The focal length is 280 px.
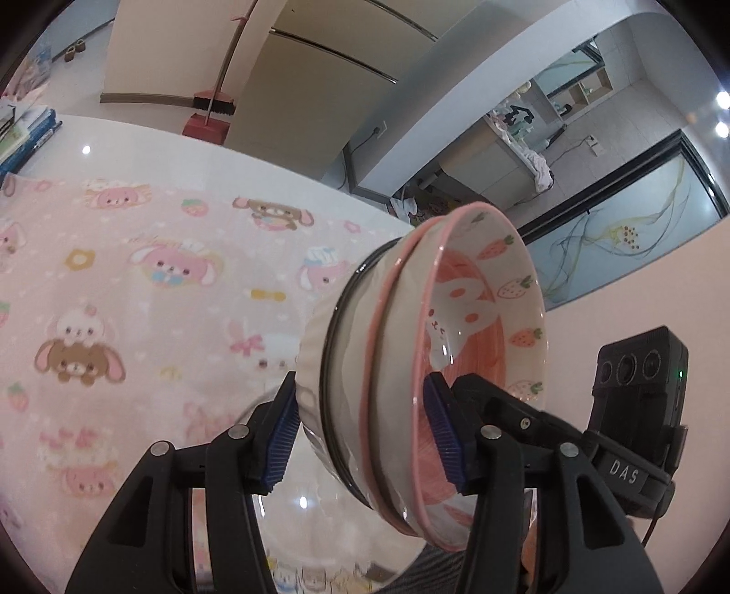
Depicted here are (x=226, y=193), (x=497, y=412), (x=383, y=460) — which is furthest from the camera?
(x=226, y=193)

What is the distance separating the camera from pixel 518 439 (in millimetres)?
104

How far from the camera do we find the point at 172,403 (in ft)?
0.56

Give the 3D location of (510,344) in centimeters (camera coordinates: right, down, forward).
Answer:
(8.6, 2.3, 14.7)

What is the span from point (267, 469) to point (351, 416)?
0.095 ft

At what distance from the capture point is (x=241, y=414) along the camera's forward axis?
201mm

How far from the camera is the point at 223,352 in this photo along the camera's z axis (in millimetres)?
212

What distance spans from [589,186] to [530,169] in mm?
524

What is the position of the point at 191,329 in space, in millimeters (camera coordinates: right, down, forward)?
(-143, 20, 202)

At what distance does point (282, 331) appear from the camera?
25.0 centimetres

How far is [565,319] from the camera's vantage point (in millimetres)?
576

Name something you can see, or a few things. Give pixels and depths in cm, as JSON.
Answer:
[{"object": "red broom", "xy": [212, 108], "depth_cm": 96.0}, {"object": "pink cartoon-animal tablecloth", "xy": [137, 283], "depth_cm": 18.3}]

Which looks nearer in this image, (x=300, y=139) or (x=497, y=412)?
(x=497, y=412)

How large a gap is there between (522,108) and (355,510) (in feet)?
6.58

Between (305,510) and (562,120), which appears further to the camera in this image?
(562,120)

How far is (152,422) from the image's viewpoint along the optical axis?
155 millimetres

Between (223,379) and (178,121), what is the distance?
4.998ft

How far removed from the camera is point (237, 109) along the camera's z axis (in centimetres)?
81.0
